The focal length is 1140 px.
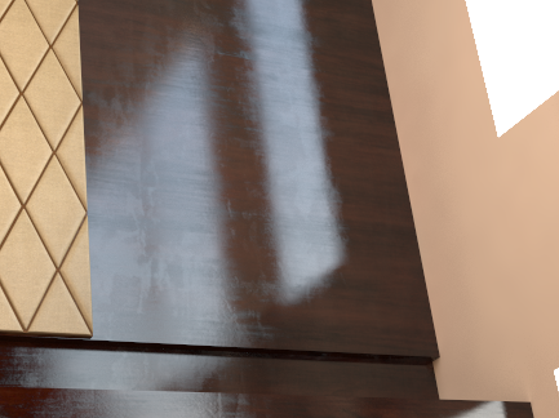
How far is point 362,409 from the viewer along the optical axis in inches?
188

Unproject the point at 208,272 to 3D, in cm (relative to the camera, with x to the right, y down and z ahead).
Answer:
(-34, 30, 543)

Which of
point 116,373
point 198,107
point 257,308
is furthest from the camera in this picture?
point 198,107

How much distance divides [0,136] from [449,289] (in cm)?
235

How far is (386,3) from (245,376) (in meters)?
2.49

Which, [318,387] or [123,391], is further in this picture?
[318,387]

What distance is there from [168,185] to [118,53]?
0.75 metres

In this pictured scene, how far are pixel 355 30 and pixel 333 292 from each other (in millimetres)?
1722

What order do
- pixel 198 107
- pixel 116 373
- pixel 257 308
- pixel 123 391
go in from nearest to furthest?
pixel 123 391 → pixel 116 373 → pixel 257 308 → pixel 198 107

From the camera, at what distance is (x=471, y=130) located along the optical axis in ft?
19.1

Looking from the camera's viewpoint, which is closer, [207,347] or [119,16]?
[207,347]

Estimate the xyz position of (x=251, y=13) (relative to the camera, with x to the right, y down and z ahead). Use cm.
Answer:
(-16, -108, 630)

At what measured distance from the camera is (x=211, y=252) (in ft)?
18.0

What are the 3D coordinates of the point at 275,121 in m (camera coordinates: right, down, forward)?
(-0.02, -0.46, 6.04)

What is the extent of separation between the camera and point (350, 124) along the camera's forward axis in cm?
628

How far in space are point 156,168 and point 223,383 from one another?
3.56ft

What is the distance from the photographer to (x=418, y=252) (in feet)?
20.0

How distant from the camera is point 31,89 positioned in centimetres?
538

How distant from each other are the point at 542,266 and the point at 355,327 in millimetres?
998

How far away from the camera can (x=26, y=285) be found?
4.93 m

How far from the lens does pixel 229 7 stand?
624 cm

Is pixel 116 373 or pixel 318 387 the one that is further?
pixel 318 387

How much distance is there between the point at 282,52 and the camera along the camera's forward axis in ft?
20.6
